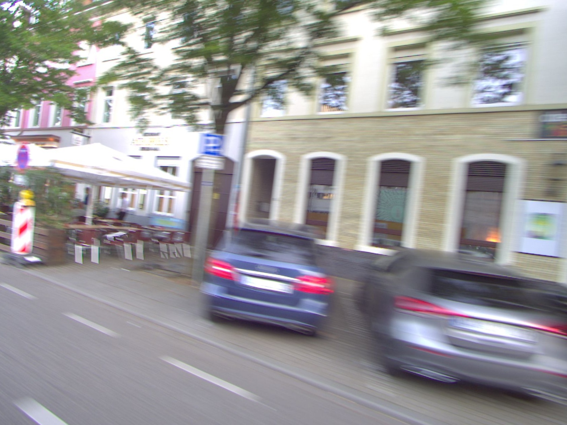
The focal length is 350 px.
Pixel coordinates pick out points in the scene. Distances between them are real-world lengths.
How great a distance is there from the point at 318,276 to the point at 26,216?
21.1 feet

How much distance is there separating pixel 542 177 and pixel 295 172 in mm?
6426

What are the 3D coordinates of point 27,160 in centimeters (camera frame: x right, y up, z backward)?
(-527, 103, -697)

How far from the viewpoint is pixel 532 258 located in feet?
27.7

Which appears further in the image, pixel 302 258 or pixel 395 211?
pixel 395 211

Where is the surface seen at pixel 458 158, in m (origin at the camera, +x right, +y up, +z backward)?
(4.52, 1.34, -9.36)

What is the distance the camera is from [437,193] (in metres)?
9.50

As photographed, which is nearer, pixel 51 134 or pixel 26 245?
pixel 26 245

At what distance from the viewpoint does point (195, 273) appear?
7.11m

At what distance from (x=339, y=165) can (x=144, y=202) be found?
874cm

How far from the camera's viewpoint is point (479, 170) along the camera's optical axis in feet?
30.1

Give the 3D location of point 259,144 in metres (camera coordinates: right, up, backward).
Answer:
(-0.85, 2.29, -12.25)

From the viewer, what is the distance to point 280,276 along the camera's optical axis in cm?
441

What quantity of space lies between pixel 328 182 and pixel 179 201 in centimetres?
620

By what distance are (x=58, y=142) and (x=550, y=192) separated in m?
21.1

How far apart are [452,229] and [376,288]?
16.8 ft

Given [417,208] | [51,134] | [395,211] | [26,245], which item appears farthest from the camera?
[51,134]

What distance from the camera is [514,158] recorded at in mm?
8779

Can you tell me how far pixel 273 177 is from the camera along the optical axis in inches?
560

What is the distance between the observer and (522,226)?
339 inches

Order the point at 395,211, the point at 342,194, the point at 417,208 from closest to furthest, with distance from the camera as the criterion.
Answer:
the point at 417,208
the point at 342,194
the point at 395,211

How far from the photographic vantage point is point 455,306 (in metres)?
3.54

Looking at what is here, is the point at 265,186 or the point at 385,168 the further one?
the point at 265,186
